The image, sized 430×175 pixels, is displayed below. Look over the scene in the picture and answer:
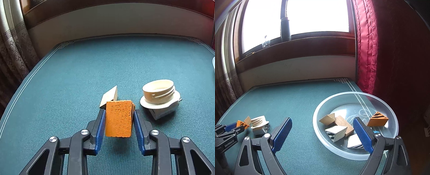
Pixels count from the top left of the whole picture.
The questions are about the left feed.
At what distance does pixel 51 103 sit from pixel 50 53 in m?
0.319

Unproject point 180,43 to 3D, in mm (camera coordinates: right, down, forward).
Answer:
(294, -182, 328)

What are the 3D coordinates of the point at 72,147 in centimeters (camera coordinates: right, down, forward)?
(-2.5, 4.1, 6.2)

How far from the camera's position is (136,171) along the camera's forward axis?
0.100 m

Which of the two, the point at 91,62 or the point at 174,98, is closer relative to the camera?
the point at 174,98

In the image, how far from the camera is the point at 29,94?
0.242 meters

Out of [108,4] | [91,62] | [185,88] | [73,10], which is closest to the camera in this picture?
[185,88]

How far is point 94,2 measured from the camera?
34.9 centimetres

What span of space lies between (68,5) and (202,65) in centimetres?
58.2

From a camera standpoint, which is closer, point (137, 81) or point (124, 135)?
point (124, 135)

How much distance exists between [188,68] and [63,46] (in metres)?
0.502

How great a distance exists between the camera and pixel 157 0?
0.971ft

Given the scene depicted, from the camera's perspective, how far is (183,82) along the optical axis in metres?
0.186

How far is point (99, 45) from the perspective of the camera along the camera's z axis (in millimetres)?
376

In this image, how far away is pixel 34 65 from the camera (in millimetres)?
574

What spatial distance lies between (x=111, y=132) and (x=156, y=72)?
0.178 metres

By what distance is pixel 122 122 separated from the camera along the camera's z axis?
0.112 metres
